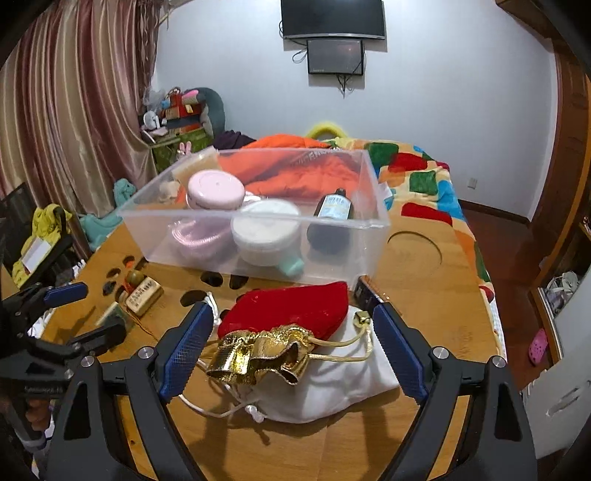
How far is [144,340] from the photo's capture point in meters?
0.160

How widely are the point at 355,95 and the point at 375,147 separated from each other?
852 mm

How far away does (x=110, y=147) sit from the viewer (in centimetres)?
129.0

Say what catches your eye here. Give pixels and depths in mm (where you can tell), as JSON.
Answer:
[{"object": "white drawstring bag", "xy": [332, 385], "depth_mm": 107}, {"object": "clear plastic bin", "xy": [258, 218]}, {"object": "colourful blanket", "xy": [424, 177], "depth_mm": 617}]

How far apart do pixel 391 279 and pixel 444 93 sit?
1780 millimetres

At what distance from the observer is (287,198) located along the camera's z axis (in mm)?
316

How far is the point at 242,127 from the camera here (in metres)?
1.730

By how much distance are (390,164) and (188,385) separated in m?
0.875

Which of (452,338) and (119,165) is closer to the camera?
(452,338)

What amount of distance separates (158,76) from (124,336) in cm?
249.9

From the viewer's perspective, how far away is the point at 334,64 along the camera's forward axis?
47.18 inches

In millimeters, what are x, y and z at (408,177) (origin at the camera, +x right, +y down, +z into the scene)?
(388, -222, 658)

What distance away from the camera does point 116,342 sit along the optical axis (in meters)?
0.125

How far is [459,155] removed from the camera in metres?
1.353

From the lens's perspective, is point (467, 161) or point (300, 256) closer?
point (300, 256)

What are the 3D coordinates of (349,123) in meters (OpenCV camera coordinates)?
(0.445, -0.922, 1.516)

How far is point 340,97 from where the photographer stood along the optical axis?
1.408m

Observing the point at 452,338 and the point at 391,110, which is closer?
the point at 452,338
